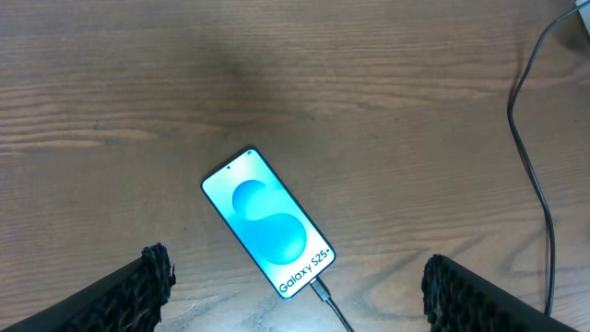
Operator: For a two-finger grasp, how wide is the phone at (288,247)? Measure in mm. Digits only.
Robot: 74
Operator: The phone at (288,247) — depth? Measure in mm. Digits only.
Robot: 319
